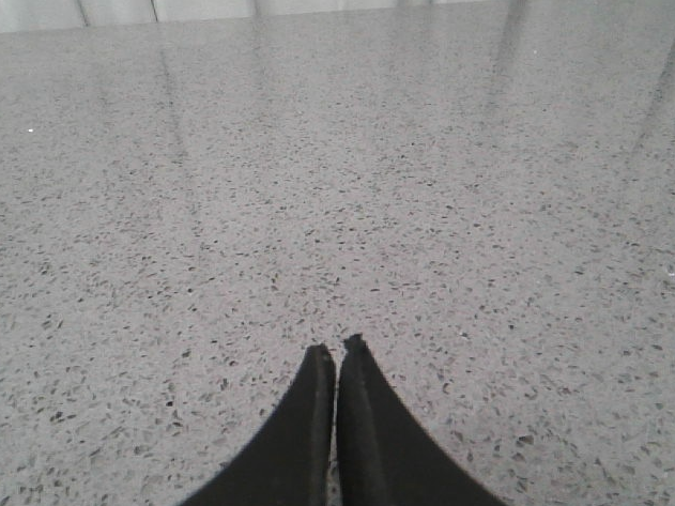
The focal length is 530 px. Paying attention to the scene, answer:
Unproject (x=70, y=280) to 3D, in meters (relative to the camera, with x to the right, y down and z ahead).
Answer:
(-0.108, 0.011, 0.216)

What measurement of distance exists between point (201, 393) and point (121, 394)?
2.5 cm

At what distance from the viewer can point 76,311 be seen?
0.20 metres

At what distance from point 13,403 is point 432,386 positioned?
0.13 m

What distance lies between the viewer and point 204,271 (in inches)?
8.54

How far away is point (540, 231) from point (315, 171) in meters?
0.12

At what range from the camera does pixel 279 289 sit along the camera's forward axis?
0.21 meters

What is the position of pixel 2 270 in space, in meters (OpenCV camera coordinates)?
(-0.140, 0.007, 0.223)

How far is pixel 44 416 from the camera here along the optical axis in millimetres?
164

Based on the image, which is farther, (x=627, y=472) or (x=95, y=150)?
(x=95, y=150)

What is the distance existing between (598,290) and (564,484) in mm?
84

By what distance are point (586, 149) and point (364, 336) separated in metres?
0.19

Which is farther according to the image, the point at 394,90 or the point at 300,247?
the point at 394,90

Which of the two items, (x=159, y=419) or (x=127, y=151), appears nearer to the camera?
(x=159, y=419)

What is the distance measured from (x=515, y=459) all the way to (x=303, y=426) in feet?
0.29

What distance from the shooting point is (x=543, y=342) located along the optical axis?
0.590 feet

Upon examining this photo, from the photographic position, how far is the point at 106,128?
0.34 m

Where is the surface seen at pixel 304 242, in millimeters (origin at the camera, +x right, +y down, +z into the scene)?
(-15, -5, 231)

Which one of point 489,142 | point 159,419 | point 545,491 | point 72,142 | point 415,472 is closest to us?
point 415,472

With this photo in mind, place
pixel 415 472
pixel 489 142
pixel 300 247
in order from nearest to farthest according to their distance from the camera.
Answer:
pixel 415 472 → pixel 300 247 → pixel 489 142

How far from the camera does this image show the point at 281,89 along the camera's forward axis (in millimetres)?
387

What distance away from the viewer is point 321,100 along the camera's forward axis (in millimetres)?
366

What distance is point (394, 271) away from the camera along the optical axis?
0.697 ft
